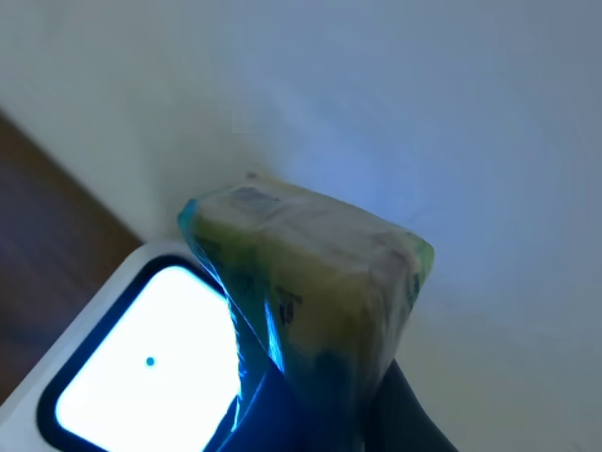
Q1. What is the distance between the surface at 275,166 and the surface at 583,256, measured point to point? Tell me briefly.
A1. Approximately 15.0 cm.

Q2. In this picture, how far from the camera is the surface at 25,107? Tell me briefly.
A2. About 24.7 cm.

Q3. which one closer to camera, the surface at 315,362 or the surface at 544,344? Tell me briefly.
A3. The surface at 315,362 is nearer the lens.

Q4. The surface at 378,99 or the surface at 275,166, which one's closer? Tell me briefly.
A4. The surface at 378,99 is nearer the lens.

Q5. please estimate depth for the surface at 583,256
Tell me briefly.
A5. 17.5 cm or so.

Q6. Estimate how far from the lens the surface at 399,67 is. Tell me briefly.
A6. It's 16.6 cm away.

